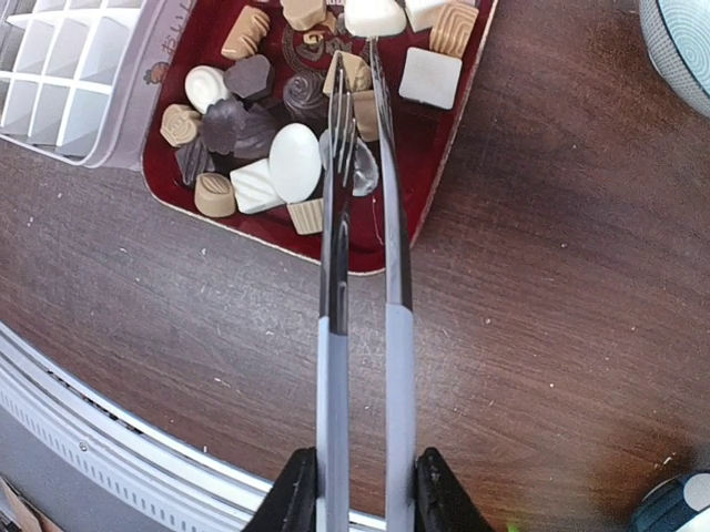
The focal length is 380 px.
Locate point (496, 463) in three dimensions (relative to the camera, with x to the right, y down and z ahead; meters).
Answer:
(0.091, 0.134, 0.215)

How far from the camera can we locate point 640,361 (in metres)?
0.19

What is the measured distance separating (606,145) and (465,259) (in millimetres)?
107

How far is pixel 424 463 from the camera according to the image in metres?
0.08

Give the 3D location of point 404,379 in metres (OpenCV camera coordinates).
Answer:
(0.010, 0.027, 0.084)

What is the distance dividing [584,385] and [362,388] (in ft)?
0.46

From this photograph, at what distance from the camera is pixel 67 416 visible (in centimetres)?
26.8

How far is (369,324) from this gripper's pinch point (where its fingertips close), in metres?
0.12

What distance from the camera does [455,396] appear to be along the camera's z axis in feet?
0.69

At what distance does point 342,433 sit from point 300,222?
125 mm

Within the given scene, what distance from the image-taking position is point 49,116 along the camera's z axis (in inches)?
6.93

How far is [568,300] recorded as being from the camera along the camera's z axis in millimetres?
192

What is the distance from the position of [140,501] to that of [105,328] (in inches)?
7.23

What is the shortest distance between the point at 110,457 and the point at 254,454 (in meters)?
0.17

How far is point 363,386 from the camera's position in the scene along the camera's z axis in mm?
217

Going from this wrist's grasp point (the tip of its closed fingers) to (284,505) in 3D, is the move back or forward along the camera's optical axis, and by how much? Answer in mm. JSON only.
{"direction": "back", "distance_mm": 28}

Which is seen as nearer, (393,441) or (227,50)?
(393,441)

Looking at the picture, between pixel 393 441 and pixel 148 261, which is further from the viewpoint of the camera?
pixel 148 261

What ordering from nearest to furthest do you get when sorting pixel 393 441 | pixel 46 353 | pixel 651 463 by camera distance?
pixel 393 441 → pixel 651 463 → pixel 46 353

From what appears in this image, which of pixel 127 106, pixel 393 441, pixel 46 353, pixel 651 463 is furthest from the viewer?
pixel 46 353

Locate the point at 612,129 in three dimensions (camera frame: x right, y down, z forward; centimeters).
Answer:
(14.4, -7.6, 17.2)

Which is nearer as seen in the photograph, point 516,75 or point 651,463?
point 516,75

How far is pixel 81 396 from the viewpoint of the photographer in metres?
0.26

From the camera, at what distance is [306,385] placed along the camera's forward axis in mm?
222

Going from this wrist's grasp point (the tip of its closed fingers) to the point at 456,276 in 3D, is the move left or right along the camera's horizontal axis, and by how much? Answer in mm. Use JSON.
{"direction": "right", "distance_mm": 50}

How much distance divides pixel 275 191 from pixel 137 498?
327 millimetres

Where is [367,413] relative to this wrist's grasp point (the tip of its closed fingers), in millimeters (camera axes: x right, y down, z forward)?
(3, 39, 128)
